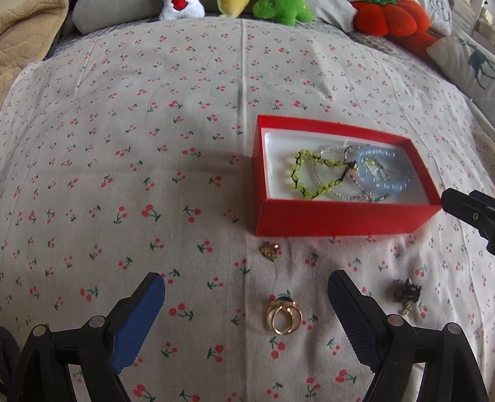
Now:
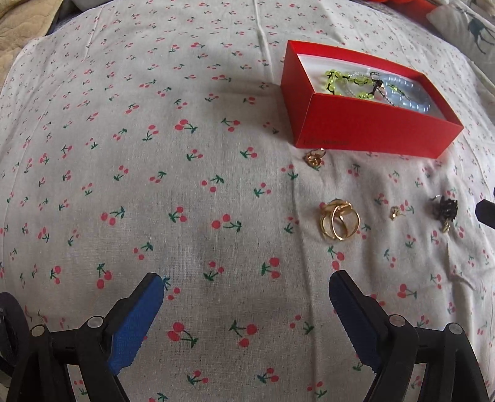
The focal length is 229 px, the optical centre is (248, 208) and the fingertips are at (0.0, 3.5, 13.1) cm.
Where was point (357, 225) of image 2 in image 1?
[300, 321]
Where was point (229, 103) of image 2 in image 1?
[194, 185]
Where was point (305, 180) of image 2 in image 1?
[257, 274]
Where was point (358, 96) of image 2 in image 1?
[322, 187]
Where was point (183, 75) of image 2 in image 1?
[156, 146]
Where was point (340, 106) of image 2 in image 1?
[295, 209]
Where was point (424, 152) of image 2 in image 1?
[397, 230]
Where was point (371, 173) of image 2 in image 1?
[329, 262]
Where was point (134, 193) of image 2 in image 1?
[106, 275]
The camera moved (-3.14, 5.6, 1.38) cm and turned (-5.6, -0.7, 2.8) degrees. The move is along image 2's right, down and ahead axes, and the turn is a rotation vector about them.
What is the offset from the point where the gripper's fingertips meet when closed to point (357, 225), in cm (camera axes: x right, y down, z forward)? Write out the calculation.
In image 1: (300, 321)
Lens distortion: too large to triangulate
Depth ≈ 15.6 cm
Right of the camera ≈ 8.1 cm
Down from the camera ≈ 1.3 cm
Offset = (right, down, depth) − fingertips = (8.1, 1.3, 15.6) − (0.0, 3.5, 13.1) = (8.1, -2.2, 2.5) cm
Between the fingers? no
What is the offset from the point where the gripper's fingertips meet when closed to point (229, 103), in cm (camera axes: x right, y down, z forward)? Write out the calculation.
In image 1: (194, 185)
Lens distortion: too large to triangulate
Depth ≈ 19.0 cm
Right of the camera ≈ -1.7 cm
Down from the camera ≈ -9.4 cm
Offset = (right, down, depth) − fingertips = (-1.7, -9.4, 19.0) − (0.0, 3.5, 13.1) = (-1.7, -12.9, 5.9) cm
Between the fingers? no
